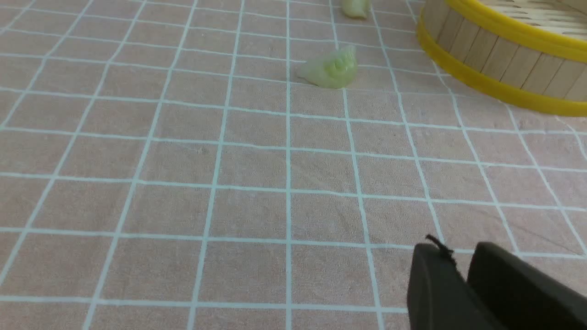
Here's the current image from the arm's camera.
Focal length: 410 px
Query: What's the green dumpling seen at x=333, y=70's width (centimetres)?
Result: 4.6 centimetres
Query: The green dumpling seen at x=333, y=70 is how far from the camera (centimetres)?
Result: 35.9 centimetres
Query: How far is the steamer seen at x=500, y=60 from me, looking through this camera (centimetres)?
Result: 36.1 centimetres
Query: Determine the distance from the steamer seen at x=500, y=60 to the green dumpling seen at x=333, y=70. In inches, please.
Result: 5.7 inches
